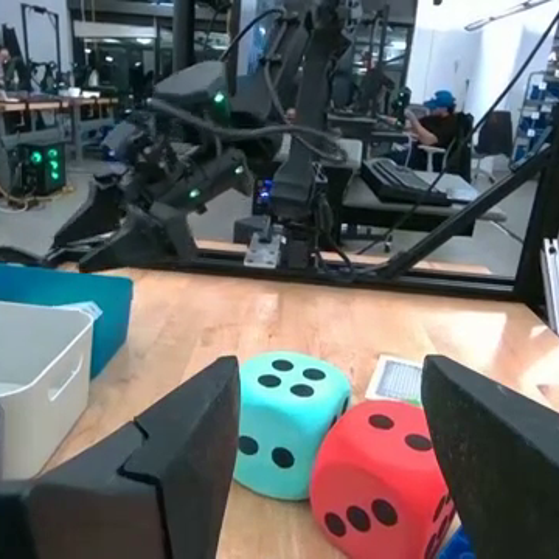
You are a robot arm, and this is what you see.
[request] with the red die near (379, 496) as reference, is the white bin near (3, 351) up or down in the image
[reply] up
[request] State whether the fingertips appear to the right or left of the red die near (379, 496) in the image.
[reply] left
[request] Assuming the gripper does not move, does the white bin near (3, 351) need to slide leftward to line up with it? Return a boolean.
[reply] False
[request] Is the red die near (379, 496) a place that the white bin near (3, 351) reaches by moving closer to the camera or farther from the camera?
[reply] closer
